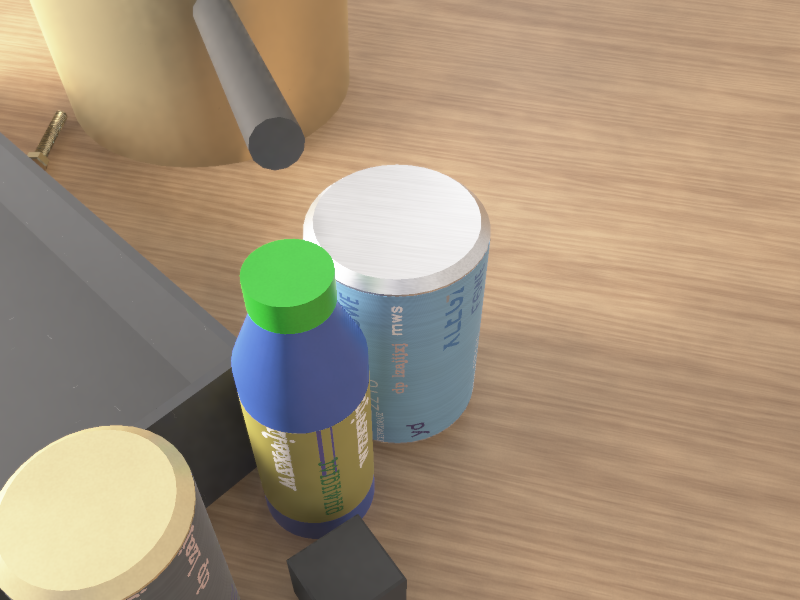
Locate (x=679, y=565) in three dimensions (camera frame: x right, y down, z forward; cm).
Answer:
(11.6, 11.1, 33.3)

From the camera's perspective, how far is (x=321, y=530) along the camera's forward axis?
336mm

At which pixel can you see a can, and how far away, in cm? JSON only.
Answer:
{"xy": [409, 289], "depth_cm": 29.2}

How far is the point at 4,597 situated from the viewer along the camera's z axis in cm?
28.2

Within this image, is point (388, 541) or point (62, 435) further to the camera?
point (62, 435)

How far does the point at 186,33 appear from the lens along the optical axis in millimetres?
437

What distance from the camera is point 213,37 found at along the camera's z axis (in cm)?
37.8

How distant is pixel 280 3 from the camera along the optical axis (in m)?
0.449

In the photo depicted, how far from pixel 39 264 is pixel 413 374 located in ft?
0.796

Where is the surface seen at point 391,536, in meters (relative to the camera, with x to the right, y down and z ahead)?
(-0.004, 0.101, 0.342)

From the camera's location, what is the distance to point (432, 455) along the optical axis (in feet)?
1.208

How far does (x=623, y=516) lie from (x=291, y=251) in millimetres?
193

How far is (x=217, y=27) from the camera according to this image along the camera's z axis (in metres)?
0.382

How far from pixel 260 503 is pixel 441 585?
0.087 m

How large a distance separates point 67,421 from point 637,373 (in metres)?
0.277

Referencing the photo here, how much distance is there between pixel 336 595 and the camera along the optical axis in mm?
292

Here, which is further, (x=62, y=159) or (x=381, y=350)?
(x=62, y=159)

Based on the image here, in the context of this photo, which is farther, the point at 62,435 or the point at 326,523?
the point at 62,435
